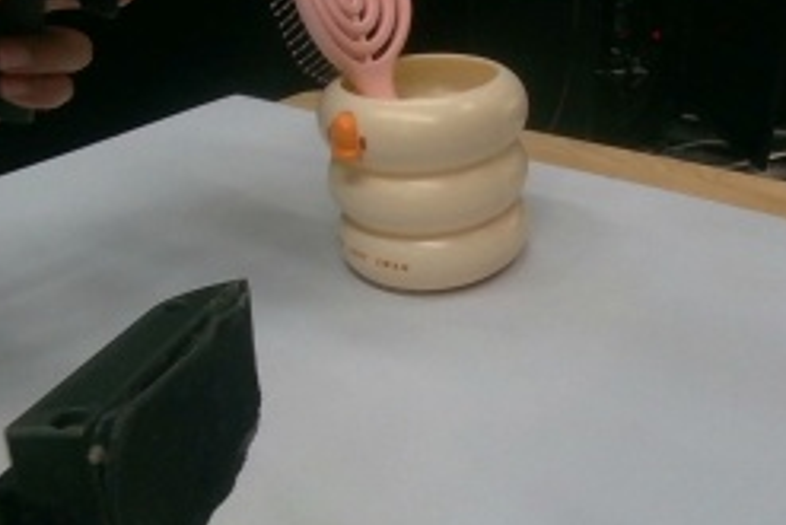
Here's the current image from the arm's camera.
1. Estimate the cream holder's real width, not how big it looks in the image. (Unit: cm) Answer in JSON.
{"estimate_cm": 9}
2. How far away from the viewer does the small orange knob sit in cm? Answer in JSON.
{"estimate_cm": 31}
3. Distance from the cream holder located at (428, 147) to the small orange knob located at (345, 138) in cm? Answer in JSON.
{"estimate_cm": 4}
